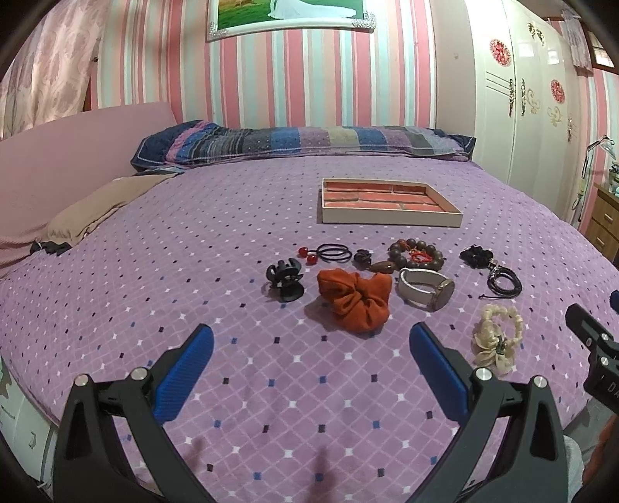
Question: the orange scrunchie how wide
Answer in a sentence.
Answer: That'd be about 7.9 centimeters.

Question: How far into the scene is the orange scrunchie, counting from the camera? Tell me briefly.
Answer: About 25.7 centimeters.

